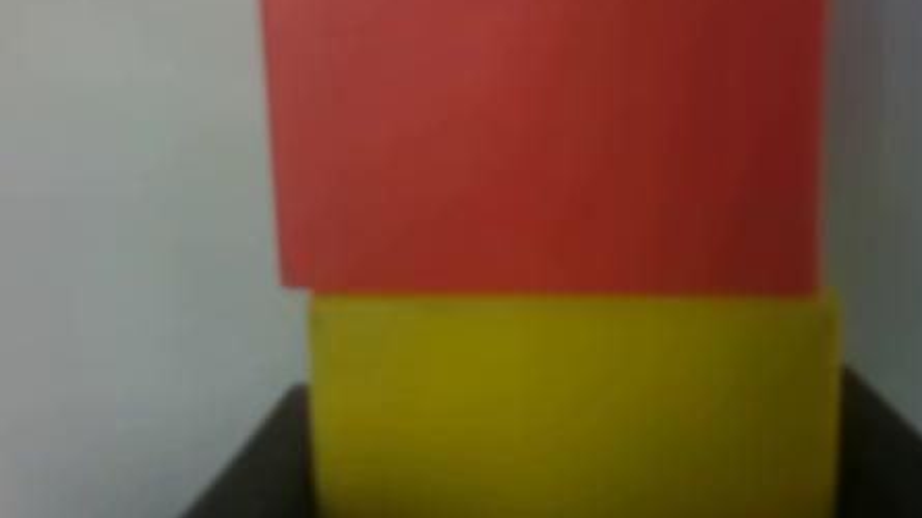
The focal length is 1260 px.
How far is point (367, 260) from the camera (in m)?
0.09
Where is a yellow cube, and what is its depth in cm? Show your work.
Position in the image: (579, 429)
Opposite edges: (313, 453), (836, 453)
Span in pixels = 836 - 313 = 523 px
True span: about 4.0 cm
Distance = focal length * true span / span in pixels = 1260 * 4.0 / 523 = 9.6 cm
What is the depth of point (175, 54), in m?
0.14
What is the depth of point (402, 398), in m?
0.10
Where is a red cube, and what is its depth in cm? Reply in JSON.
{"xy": [545, 7], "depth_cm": 8.7}
